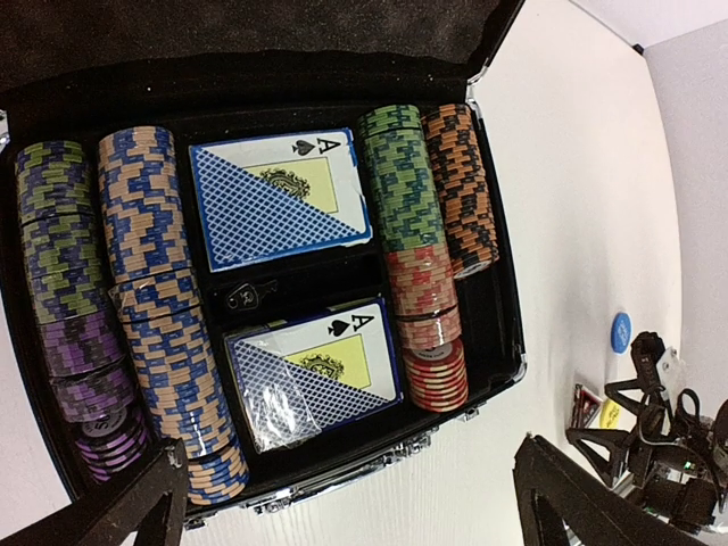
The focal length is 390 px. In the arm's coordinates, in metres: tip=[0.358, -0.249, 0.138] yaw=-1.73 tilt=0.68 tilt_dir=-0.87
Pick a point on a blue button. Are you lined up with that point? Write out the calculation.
Blue button: pixel (620, 330)
Going straight down, the gripper lands at: (255, 381)
Error right in the image ~ 0.425 m
Error up in the image ~ -0.008 m (measured in the arm's xy plane; from this camera angle, the point appears above the landing spot)
Image right, in the arm's axes = (cos(yaw), sin(yaw)) = (cos(-1.73), sin(-1.73)) = (-0.159, -0.987)
Image up, in the arm's axes = (-sin(yaw), cos(yaw)) = (0.987, -0.159)
Move = error right * image right + error up * image up = 0.425 * (-0.159, -0.987) + (-0.008) * (0.987, -0.159) = (-0.075, -0.418) m
Target = tip + move = (0.358, -0.249) + (-0.075, -0.418) = (0.283, -0.667) m
Length of the move = sqrt((-0.075)**2 + (-0.418)**2) = 0.425 m
Lined up (within 0.02 m)? 0.425 >= 0.02, so no
